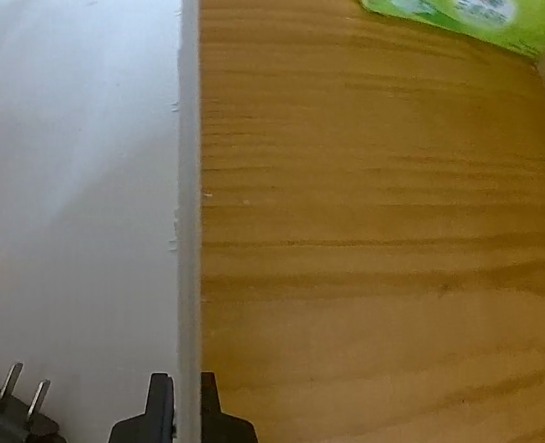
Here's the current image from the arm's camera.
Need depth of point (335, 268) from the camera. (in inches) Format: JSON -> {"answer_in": 7.1}
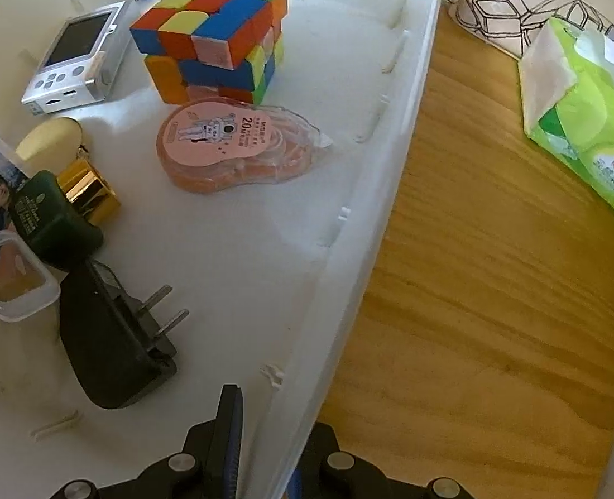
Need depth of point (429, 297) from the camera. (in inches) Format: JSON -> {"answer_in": 8.5}
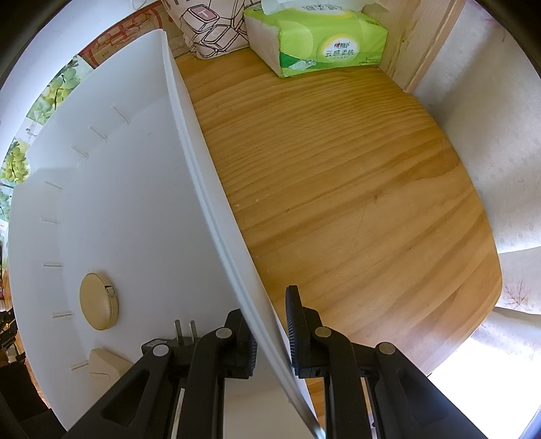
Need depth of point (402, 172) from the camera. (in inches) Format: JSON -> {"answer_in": 6.9}
